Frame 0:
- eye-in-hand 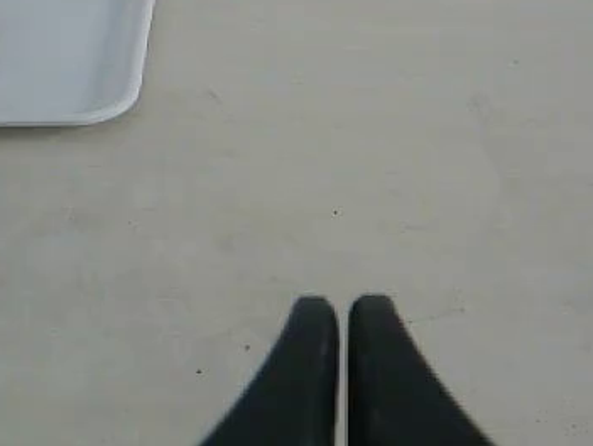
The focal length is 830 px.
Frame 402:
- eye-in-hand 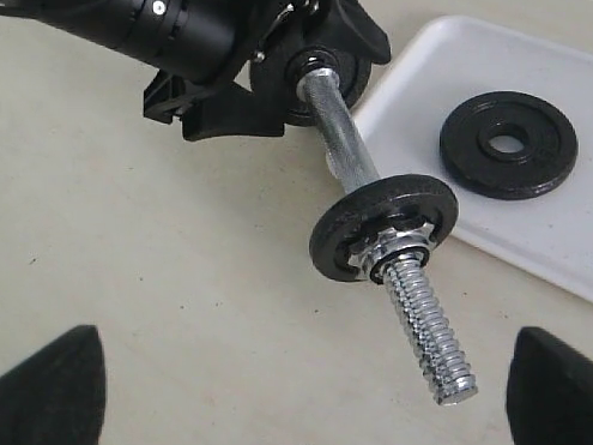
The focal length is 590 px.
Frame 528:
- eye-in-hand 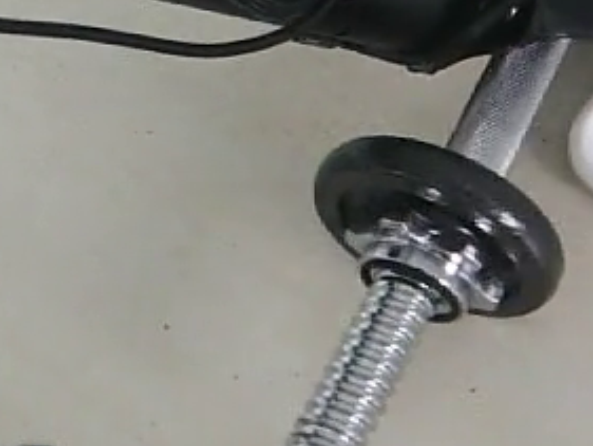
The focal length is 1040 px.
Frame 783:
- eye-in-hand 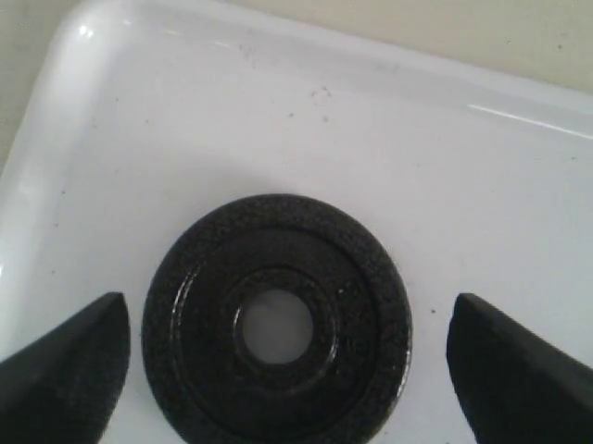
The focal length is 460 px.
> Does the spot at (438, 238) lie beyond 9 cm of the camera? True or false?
True.
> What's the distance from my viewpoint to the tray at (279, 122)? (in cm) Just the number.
17.9
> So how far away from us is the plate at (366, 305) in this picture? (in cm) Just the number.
14.8
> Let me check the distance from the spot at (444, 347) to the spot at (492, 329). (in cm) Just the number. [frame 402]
9.0
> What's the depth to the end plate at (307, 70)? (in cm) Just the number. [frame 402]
41.5
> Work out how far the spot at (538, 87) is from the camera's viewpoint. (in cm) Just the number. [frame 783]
17.8
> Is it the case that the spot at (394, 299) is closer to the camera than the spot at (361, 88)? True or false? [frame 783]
True.
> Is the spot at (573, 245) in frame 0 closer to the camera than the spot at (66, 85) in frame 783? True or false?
False.
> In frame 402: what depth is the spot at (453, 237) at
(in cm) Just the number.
40.3
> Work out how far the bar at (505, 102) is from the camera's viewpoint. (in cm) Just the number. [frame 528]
36.9
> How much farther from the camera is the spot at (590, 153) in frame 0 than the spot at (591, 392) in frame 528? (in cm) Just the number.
8.7
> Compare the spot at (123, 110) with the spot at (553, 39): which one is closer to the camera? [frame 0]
spot at (123, 110)
